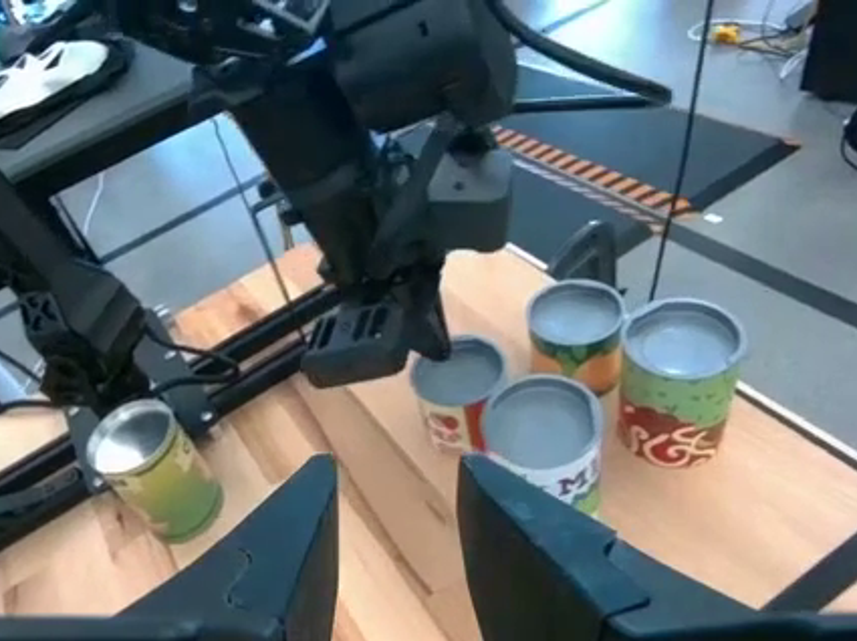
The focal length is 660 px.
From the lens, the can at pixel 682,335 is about 37.7 centimetres away.
